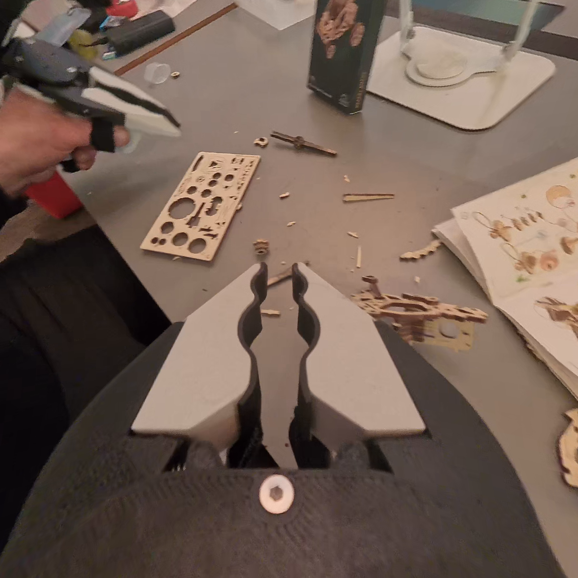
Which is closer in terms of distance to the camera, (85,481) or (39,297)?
(85,481)

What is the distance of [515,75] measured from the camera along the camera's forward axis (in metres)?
0.376

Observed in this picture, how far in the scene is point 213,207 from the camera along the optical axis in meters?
0.348

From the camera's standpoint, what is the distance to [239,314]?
0.096 metres

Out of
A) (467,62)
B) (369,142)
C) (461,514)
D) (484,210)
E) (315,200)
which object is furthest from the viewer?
(467,62)

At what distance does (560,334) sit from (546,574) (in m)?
0.235

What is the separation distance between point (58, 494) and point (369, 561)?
5.4 cm

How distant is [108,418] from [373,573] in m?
0.058

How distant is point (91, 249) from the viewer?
0.374 meters

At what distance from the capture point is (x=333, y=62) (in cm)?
36.7

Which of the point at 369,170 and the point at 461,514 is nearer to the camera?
the point at 461,514

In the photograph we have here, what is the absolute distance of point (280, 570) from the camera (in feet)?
0.134

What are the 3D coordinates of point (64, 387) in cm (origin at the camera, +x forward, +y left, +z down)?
(26.5, 21.2, 9.2)

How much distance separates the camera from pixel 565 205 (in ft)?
0.833

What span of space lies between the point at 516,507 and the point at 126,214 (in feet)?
1.368

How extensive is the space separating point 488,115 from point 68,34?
2.459ft

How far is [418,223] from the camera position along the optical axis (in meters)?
0.297

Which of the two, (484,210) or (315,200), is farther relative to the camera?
(315,200)

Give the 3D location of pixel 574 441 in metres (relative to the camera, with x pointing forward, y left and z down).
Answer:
(0.194, -0.185, 0.099)

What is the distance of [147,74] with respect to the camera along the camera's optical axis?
49.8cm

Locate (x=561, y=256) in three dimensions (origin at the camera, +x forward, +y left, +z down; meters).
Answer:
(0.248, -0.225, -0.027)

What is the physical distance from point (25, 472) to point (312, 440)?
8.17 inches

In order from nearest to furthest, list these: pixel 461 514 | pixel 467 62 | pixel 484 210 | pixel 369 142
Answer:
1. pixel 461 514
2. pixel 484 210
3. pixel 369 142
4. pixel 467 62
